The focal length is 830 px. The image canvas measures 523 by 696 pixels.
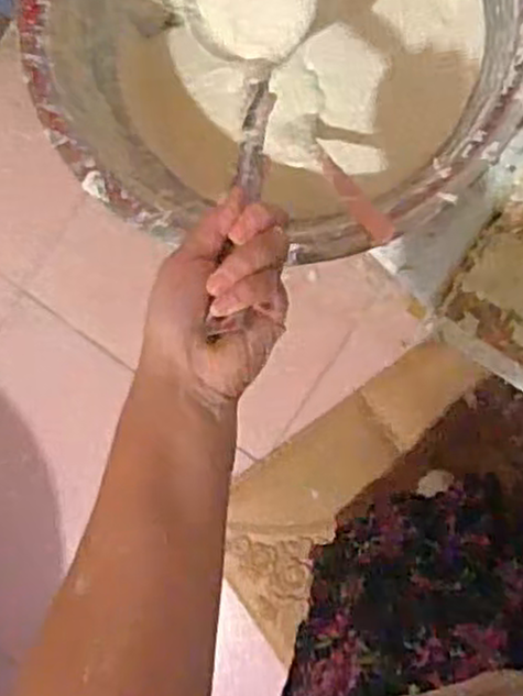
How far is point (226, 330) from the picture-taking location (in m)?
0.452

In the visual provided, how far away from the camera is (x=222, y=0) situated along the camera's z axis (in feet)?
1.945

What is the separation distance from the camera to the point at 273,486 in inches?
49.56

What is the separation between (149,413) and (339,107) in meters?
0.368

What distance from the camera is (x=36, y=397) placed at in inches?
54.19

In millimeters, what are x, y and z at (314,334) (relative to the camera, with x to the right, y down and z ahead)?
(80, -25, 1228)

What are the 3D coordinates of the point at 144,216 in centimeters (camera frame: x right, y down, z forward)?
(-8.7, -10.2, 62.3)

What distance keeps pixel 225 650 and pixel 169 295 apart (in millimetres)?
902

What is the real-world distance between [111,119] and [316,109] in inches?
6.78

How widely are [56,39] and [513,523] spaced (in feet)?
2.654

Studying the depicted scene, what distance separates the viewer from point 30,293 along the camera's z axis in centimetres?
129.0

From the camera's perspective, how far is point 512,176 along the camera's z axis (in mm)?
692

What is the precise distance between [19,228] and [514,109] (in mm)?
885

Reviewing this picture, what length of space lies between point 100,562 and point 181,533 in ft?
0.137

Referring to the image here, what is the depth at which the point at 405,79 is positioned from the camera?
0.681 meters

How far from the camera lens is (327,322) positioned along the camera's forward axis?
122.2 cm

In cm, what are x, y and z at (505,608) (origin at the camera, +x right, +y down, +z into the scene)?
(21.1, 21.9, 73.3)

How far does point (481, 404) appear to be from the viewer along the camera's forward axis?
1.156 meters
